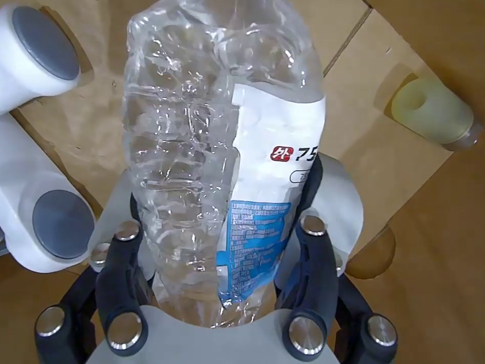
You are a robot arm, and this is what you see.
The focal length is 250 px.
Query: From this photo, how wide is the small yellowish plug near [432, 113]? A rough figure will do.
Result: Close to 3 cm.
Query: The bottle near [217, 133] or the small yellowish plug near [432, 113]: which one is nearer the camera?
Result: Pretty sure it's the bottle.
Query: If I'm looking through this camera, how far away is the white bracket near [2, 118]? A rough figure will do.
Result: That's 10 cm.
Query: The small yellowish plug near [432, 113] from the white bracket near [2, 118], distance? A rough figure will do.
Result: About 20 cm apart.
